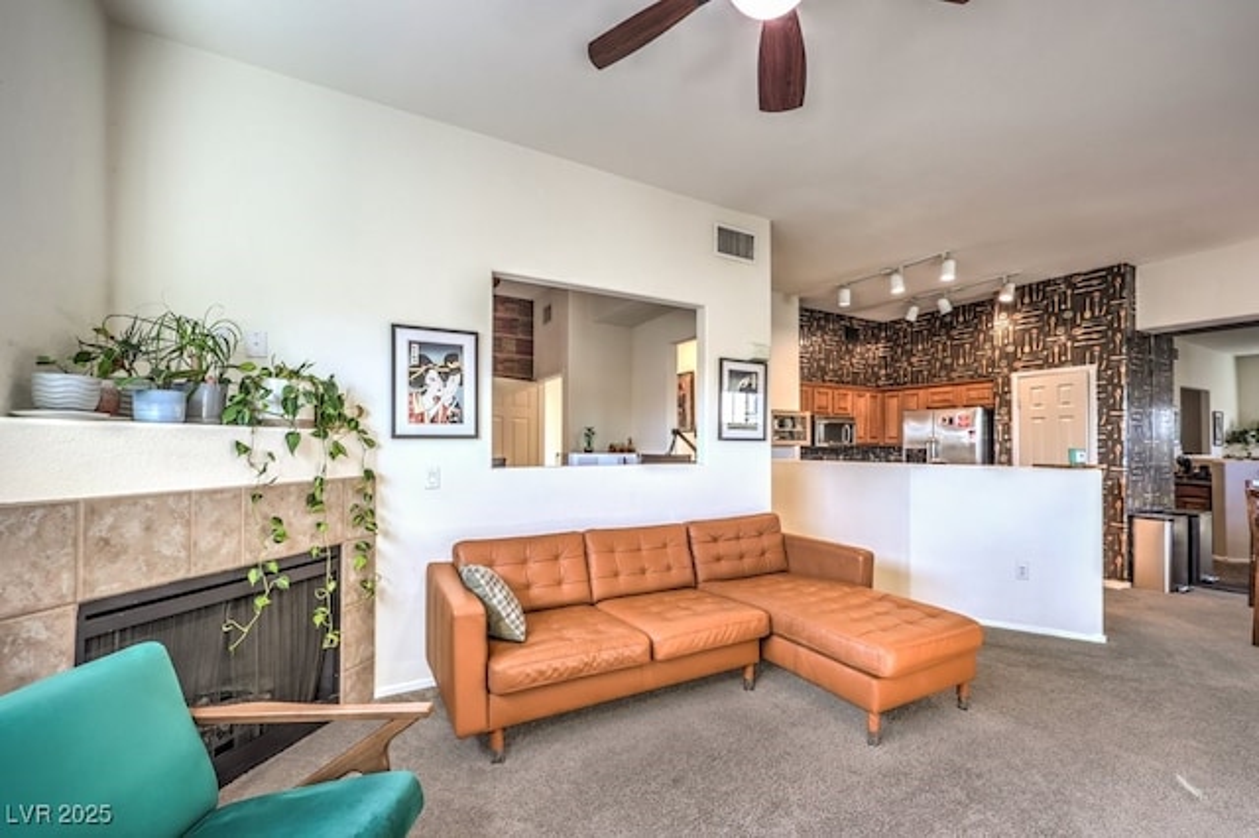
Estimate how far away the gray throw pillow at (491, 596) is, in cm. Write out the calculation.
Edges: (476, 563), (516, 643)
Physical size ≈ 38.4 cm
Size in the image = √((516 - 476)² + (643 - 563)²) = 89 px
Focal length ≈ 560 px
Distance = focal length · physical size / size in the image = 560 · 38.4 / 89 = 241.6 cm
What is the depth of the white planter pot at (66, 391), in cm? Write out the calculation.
Edges: (30, 389), (100, 393)
Physical size ≈ 22.1 cm
Size in the image = √((100 - 30)² + (393 - 389)²) = 70 px
Distance = focal length · physical size / size in the image = 560 · 22.1 / 70 = 176.8 cm
